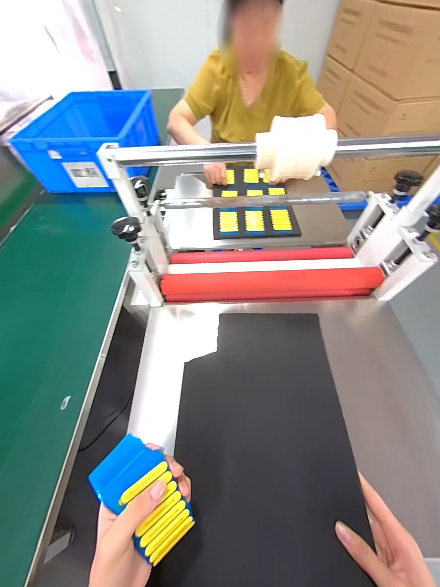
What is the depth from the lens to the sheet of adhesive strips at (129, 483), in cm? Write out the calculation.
Edges: (111, 450), (179, 541)
Real size across the line of sight ≈ 13.1 cm
Apparent size = √((179 - 111)² + (541 - 450)²) = 114 px
Focal length ≈ 200 px
Depth = focal length · real size / apparent size = 200 · 13.1 / 114 = 23.0 cm
